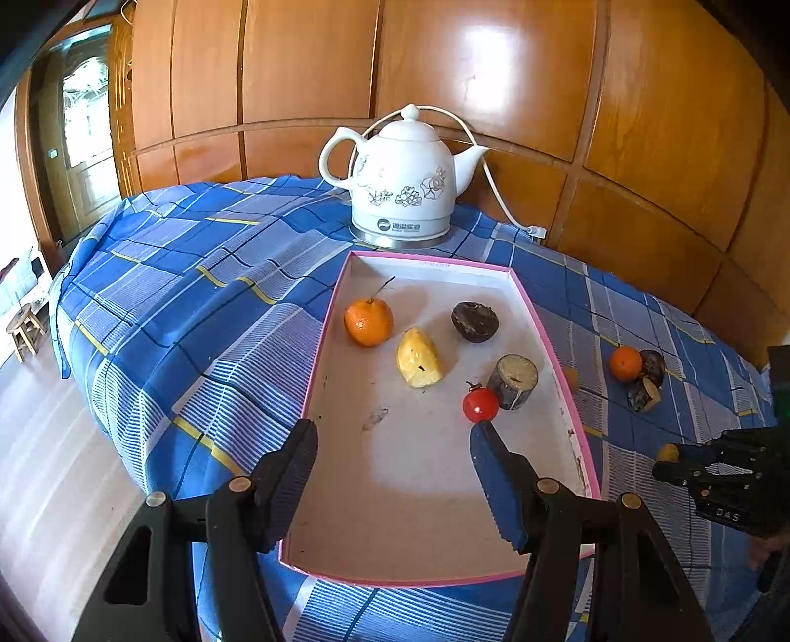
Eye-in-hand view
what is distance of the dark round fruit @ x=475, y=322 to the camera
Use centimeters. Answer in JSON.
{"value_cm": 26.0}
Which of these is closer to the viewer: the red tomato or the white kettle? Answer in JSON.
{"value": "red tomato"}
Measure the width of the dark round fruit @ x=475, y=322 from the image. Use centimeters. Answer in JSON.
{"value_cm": 4.2}
